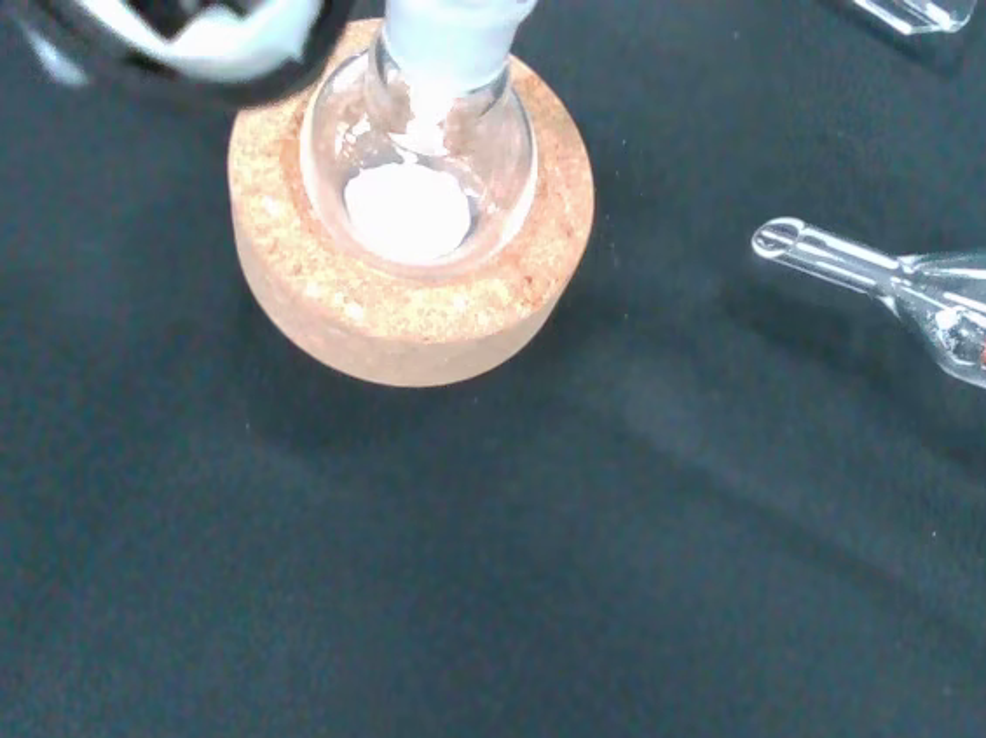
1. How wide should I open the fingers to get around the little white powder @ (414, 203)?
1.0 inches
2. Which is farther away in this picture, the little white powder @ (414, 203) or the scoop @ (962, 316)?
the scoop
